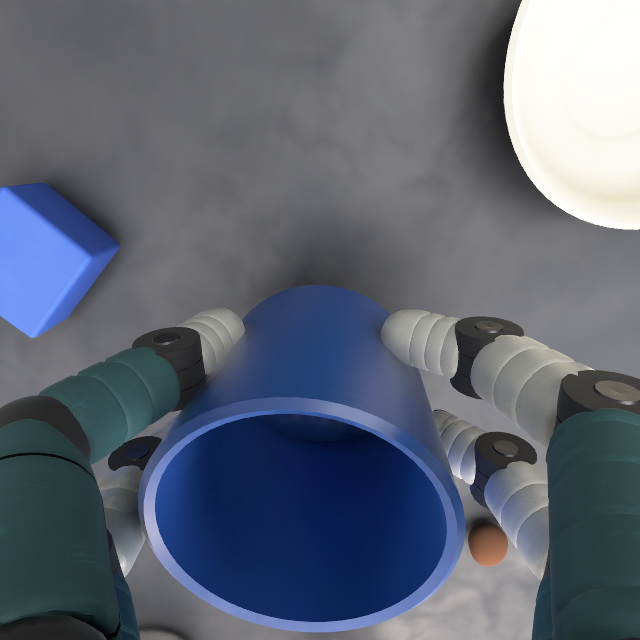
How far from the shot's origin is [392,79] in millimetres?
157

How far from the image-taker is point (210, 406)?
0.09 m

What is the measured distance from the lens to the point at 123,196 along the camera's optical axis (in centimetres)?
17.9

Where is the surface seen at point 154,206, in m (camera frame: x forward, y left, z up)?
(0.179, 0.071, 0.049)

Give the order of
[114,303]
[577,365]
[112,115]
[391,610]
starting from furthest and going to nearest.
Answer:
[114,303], [112,115], [391,610], [577,365]

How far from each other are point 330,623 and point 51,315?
0.15 meters

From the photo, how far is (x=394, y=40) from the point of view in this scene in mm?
153

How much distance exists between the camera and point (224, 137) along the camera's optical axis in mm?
168

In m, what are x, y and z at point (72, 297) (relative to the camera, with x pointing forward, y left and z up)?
(0.181, 0.107, 0.010)

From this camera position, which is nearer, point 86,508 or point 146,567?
point 86,508

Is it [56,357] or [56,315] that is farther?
[56,357]

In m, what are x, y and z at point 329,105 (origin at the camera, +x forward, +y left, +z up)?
(0.162, -0.004, 0.083)

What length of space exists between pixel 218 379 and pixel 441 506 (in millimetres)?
60

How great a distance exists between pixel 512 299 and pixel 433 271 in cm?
3.8

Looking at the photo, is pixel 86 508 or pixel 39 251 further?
pixel 39 251

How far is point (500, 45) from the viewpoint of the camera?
15.2cm

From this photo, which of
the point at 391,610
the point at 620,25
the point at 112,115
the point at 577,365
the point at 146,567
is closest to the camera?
the point at 577,365

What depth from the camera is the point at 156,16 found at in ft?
0.50

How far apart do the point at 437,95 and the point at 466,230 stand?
53 millimetres

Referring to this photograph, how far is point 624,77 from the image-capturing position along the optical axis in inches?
5.80

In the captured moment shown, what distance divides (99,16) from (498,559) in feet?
0.99

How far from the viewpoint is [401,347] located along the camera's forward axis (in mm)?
113

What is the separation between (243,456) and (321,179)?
0.368ft
